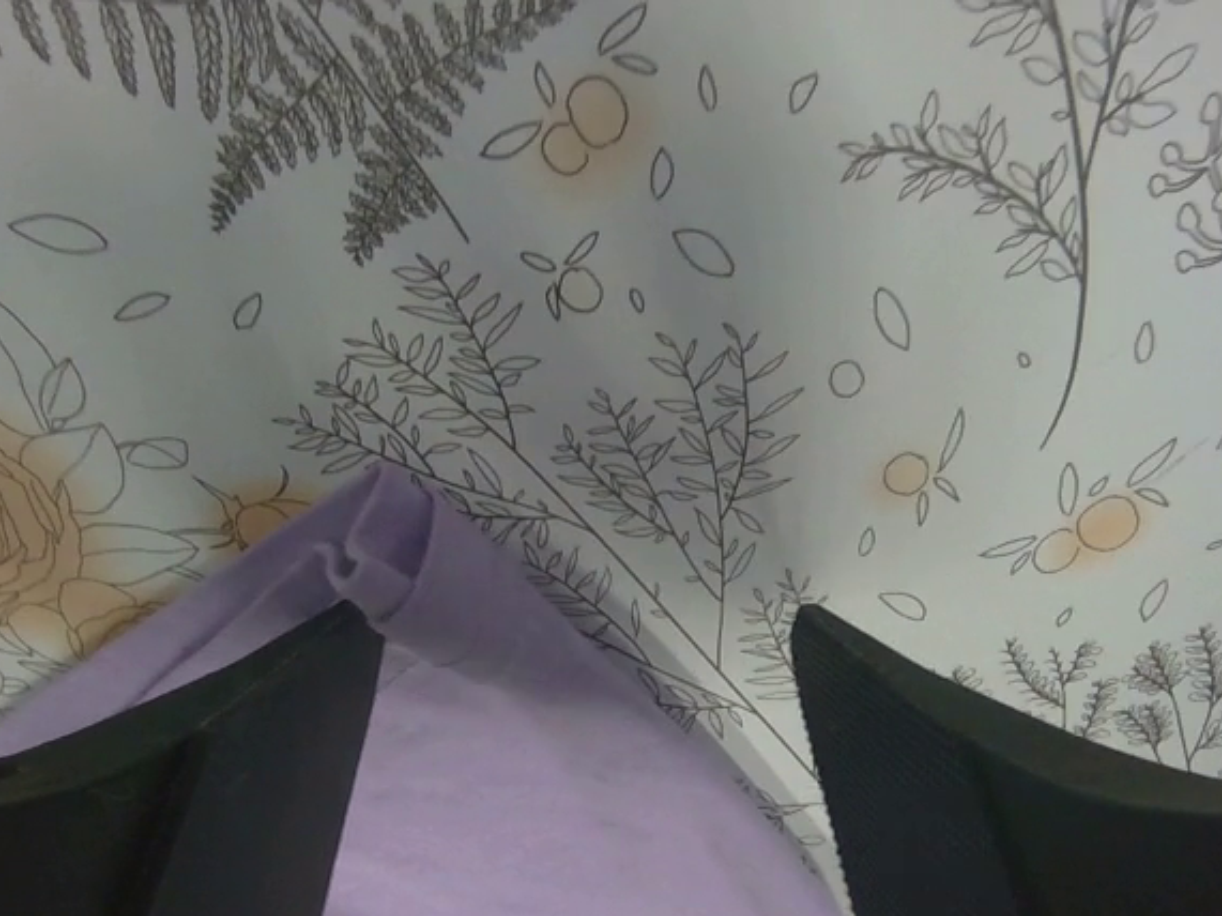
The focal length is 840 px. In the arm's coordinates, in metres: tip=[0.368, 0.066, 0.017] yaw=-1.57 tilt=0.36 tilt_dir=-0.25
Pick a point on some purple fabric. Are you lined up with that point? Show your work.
Purple fabric: at (557, 861)
Spot straight below the gripper: (576, 604)
Error right in the picture ≈ -0.005 m
Error up in the picture ≈ -0.065 m
Picture right, in the arm's axes = (cos(yaw), sin(yaw)) = (cos(-1.57), sin(-1.57)) = (0.001, -1.000)
Picture up, in the arm's axes = (-sin(yaw), cos(yaw)) = (1.000, 0.001)
Move = error right * picture right + error up * picture up = -0.005 * (0.001, -1.000) + (-0.065) * (1.000, 0.001) = (-0.065, 0.005) m
Goal = tip + move = (0.368, 0.066) + (-0.065, 0.005) = (0.303, 0.071) m
Length of the move = sqrt((-0.065)^2 + 0.005^2) = 0.065 m
Lined up (within 0.02 m)? 0.065 >= 0.02, so no
